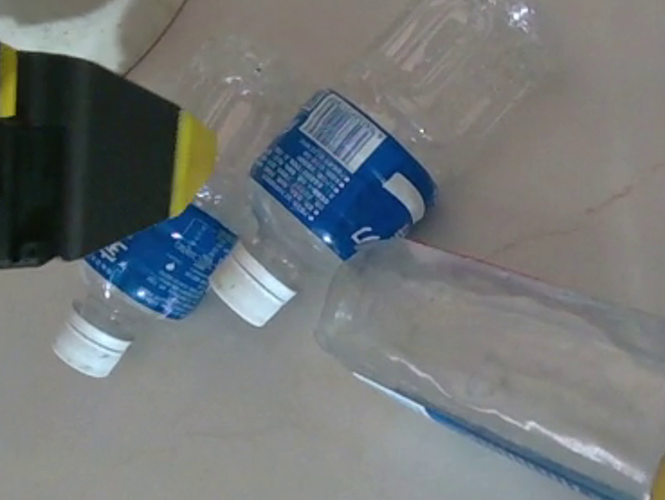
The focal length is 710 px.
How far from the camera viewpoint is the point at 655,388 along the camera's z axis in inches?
7.68

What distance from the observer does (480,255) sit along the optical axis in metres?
0.282

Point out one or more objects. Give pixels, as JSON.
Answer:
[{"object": "flattened clear bottle", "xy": [539, 376]}]

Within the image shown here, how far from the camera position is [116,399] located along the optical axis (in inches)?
13.28

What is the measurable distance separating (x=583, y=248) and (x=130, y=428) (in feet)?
0.700

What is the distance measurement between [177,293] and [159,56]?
0.604 feet

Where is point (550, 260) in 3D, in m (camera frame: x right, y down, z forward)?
(0.081, 0.004, 0.270)

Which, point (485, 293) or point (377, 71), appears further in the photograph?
point (377, 71)

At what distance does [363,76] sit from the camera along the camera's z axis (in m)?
0.268

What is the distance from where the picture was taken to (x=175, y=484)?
0.305 metres

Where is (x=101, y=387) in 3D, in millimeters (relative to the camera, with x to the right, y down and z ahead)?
(-114, 67, 344)

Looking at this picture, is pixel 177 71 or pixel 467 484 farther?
pixel 177 71

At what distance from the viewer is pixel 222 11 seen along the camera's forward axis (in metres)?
0.408

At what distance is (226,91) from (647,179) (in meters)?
0.178

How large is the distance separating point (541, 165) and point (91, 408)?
23.7cm

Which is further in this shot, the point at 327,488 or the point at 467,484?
the point at 327,488

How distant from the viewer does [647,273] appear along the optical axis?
25.3 centimetres

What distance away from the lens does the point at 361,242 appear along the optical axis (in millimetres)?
259
